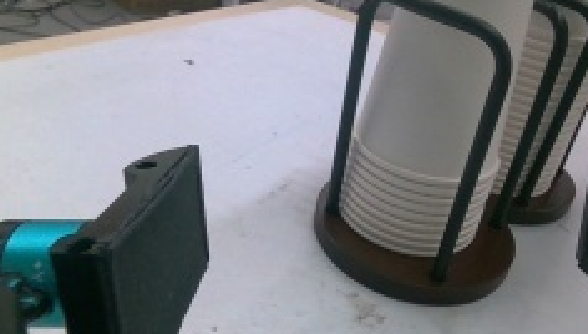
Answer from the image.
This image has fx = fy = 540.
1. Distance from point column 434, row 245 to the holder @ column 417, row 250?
0.9 cm
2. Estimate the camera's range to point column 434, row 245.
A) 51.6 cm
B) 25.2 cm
B
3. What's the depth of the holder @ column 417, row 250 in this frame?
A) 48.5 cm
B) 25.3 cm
B
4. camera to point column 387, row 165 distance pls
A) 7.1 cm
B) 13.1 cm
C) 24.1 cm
C
